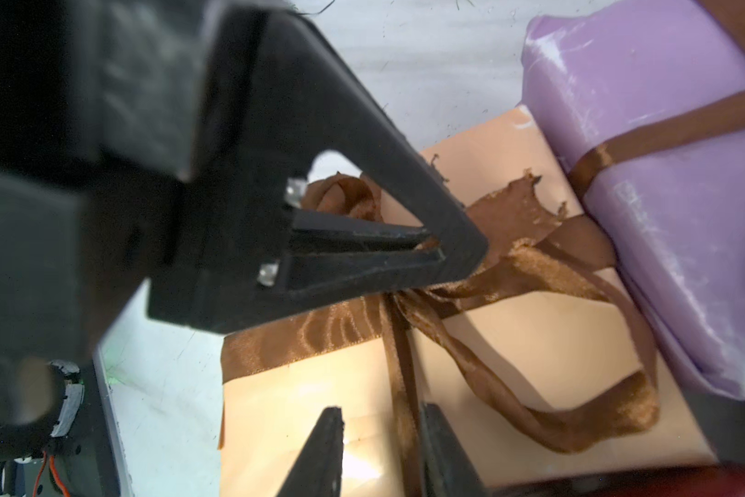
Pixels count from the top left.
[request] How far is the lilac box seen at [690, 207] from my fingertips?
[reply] Around 111mm
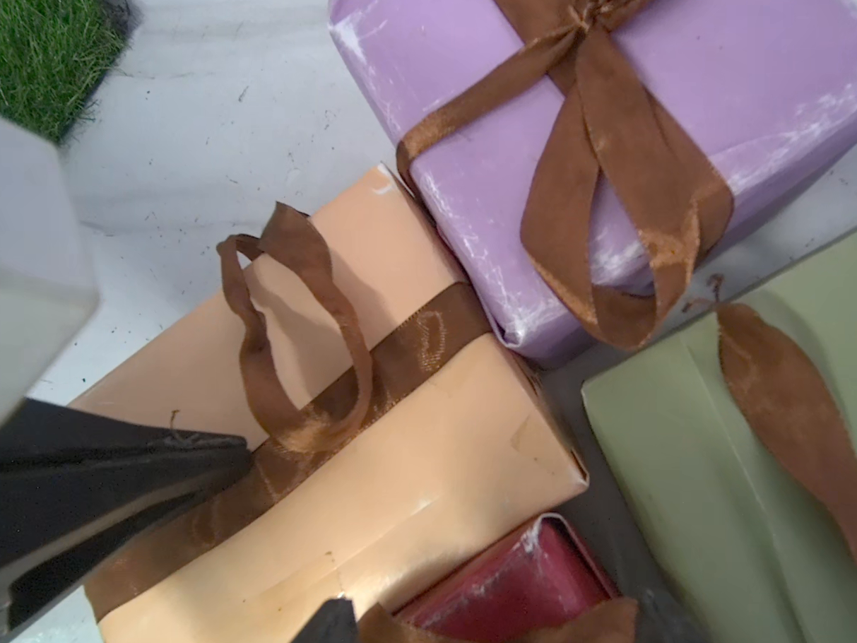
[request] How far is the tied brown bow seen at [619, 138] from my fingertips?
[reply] Around 119mm
